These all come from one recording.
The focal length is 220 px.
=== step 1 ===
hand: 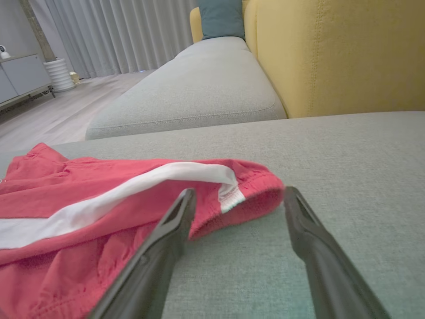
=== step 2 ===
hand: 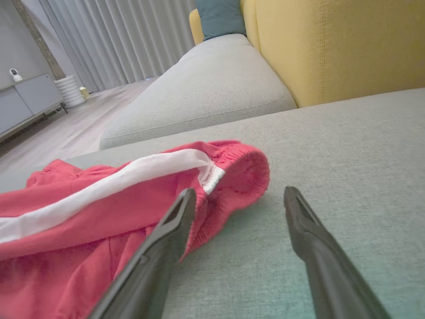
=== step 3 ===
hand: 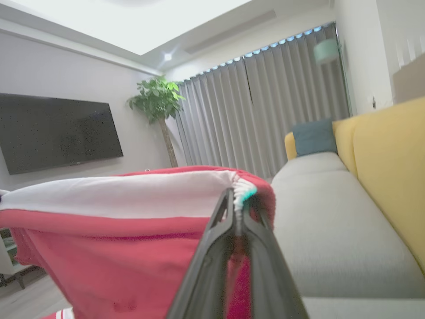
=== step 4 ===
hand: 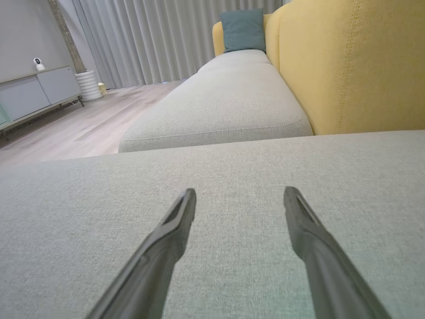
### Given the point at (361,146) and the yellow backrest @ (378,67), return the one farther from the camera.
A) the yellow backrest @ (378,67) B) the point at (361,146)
A

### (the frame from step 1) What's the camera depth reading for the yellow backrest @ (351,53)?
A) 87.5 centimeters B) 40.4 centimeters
B

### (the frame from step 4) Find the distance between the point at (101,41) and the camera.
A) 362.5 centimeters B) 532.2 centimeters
A

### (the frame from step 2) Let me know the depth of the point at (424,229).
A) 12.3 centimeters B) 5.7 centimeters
A

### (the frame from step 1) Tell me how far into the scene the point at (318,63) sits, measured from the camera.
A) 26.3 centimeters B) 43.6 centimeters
B

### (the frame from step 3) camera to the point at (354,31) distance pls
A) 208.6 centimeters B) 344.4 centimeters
A

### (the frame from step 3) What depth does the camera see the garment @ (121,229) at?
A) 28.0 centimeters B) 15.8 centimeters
B

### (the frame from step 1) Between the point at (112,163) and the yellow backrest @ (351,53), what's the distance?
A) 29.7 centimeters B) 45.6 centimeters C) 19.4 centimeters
B

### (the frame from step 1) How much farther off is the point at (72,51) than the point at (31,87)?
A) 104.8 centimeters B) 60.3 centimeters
A

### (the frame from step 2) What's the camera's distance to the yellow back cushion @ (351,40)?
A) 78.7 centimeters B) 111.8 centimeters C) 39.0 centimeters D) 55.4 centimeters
C

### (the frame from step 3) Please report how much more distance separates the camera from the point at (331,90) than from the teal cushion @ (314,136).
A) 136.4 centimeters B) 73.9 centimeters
B

